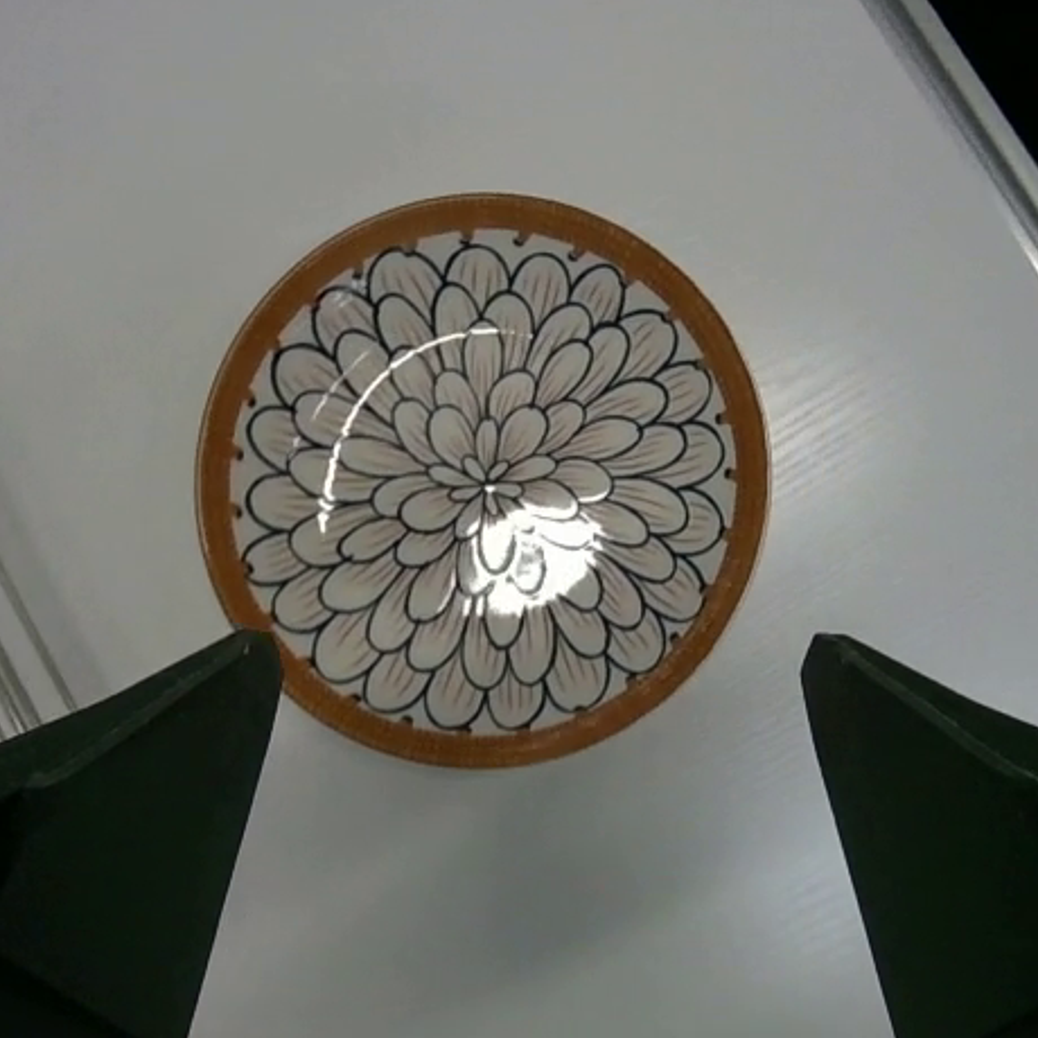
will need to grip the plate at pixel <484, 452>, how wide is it Around 20.3cm, I'd say.
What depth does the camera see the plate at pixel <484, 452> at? About 34.4cm.
